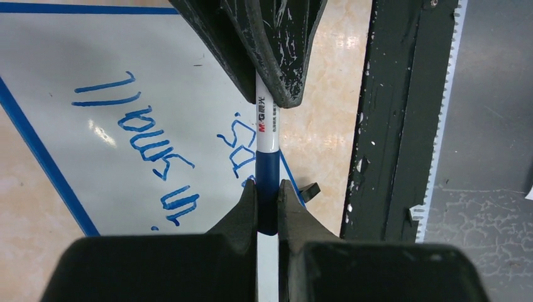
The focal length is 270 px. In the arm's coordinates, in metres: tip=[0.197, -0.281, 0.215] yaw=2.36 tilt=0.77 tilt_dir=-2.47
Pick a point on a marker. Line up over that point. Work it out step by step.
Marker: pixel (267, 154)
Where the gripper would land: (256, 156)
Error right in the image ~ -0.005 m, after correcting for the viewing angle (in raw pixels, the point is right of the landing spot)
Error up in the image ~ 0.021 m
Image right, in the arm's axes = (cos(yaw), sin(yaw)) = (cos(2.36), sin(2.36)) = (-0.710, 0.704)
Image up, in the arm's axes = (-sin(yaw), cos(yaw)) = (-0.704, -0.710)
Move = error right * image right + error up * image up = -0.005 * (-0.710, 0.704) + 0.021 * (-0.704, -0.710) = (-0.011, -0.018) m
New position = tip + move = (0.197, -0.281) + (-0.011, -0.018) = (0.186, -0.299) m
Length of the move = sqrt((-0.011)**2 + (-0.018)**2) = 0.021 m
Lined up before moving (within 0.02 m)? 0.021 >= 0.02, so no
